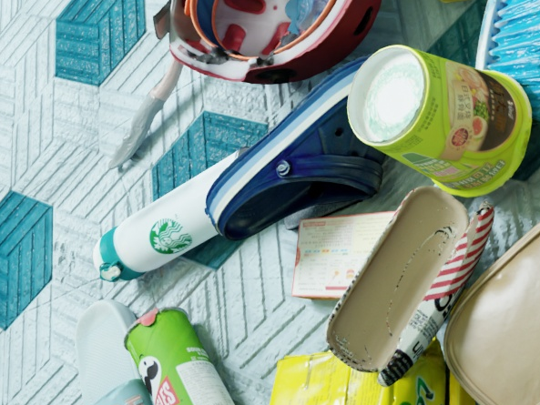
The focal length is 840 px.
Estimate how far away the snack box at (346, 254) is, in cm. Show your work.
Opposite edges: (298, 225), (388, 224)
Actual span parallel to the image plane ≈ 8.1 cm
Apparent span = √((388 - 298)² + (225 - 224)²) = 90 px
Distance = focal length × actual span / apparent span = 840 × 8.1 / 90 = 75.6 cm
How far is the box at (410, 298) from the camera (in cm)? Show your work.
Opposite edges: (492, 204), (379, 383)
Actual span parallel to the image plane ≈ 16.6 cm
Apparent span = √((492 - 379)² + (383 - 204)²) = 212 px
Distance = focal length × actual span / apparent span = 840 × 16.6 / 212 = 65.8 cm
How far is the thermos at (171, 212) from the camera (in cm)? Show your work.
Opposite edges: (101, 237), (247, 148)
Actual span parallel to the image plane ≈ 18.2 cm
Apparent span = √((247 - 101)² + (237 - 148)²) = 171 px
Distance = focal length × actual span / apparent span = 840 × 18.2 / 171 = 89.4 cm
